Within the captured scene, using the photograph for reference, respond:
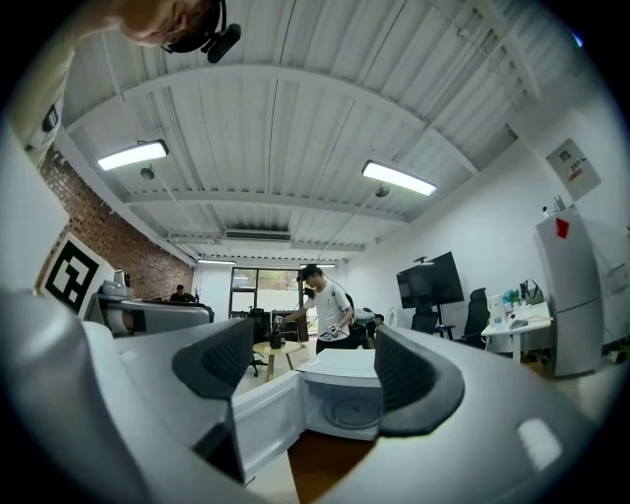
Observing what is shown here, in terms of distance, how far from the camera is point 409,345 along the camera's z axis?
52 mm

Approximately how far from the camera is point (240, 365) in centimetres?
6.2
